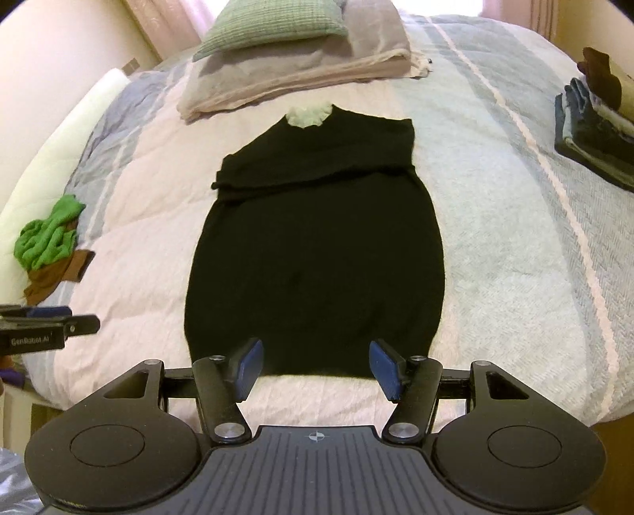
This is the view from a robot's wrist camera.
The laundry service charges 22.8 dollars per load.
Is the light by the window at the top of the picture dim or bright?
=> Very bright, nearly washed out
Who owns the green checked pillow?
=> I can't tell from the photo who owns it.
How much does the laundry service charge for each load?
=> 22.8 dollars
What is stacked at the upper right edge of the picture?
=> A pile of folded clothes
From where this photo was taken, how far away is pixel (176, 90)? Round it.
=> 37 inches
What distance is there between pixel (425, 316) and the garment located at (312, 253)? Round it.
=> 8 inches
